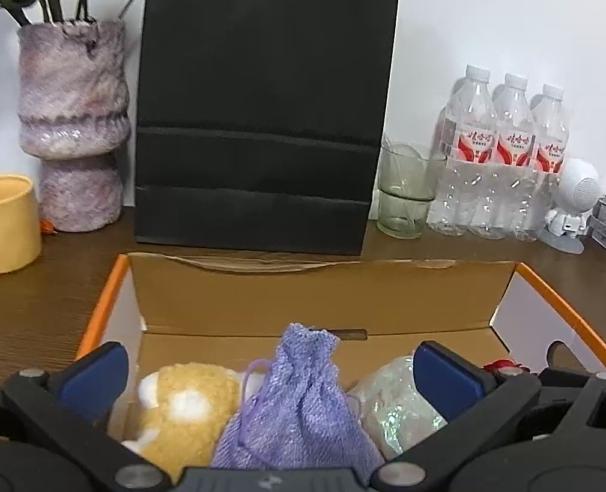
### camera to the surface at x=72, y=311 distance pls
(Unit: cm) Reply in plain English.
It's 34.7 cm away.

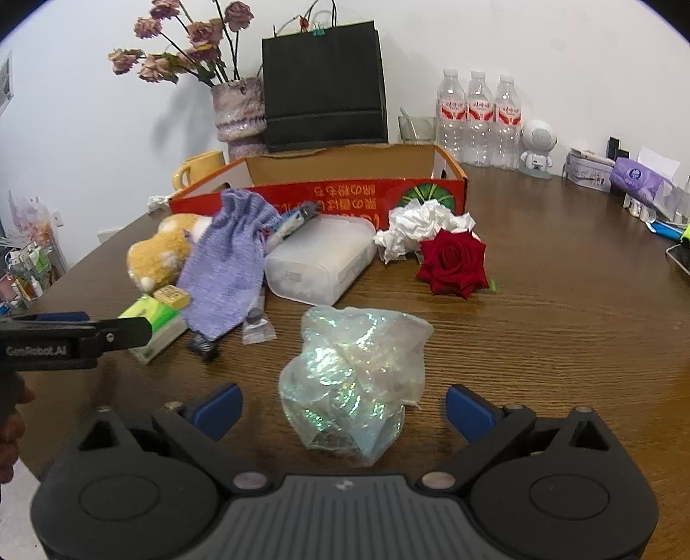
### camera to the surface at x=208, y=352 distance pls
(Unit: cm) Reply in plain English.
It's 20.6 cm away.

